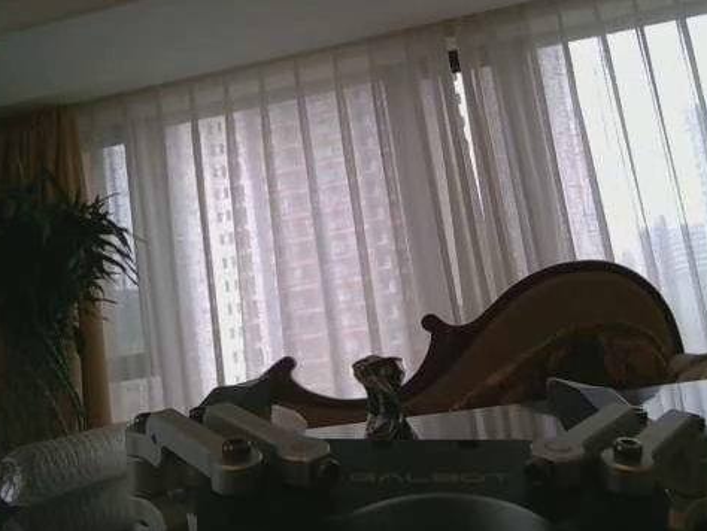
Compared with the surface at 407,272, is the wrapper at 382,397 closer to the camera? yes
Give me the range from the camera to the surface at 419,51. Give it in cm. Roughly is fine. Depth: 277cm.
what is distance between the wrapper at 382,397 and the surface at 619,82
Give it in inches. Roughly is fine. Roughly 99in.
